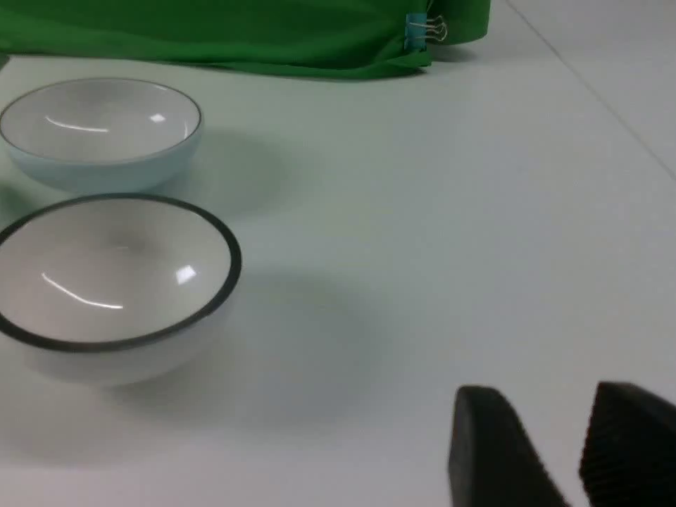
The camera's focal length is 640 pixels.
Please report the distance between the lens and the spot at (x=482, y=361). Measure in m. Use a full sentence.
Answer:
The spot at (x=482, y=361) sits 0.331 meters from the camera.
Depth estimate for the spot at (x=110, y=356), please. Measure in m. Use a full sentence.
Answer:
Measured from the camera, the spot at (x=110, y=356) is 0.244 meters away.
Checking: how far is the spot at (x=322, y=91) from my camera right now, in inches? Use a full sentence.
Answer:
Along the camera's viewing axis, the spot at (x=322, y=91) is 23.6 inches out.
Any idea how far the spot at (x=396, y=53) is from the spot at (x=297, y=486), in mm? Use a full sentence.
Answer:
The actual distance between the spot at (x=396, y=53) and the spot at (x=297, y=486) is close to 477 millimeters.
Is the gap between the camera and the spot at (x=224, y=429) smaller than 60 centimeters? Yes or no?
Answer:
yes
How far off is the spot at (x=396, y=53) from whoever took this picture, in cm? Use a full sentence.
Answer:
The distance from the camera to the spot at (x=396, y=53) is 63.3 centimeters.
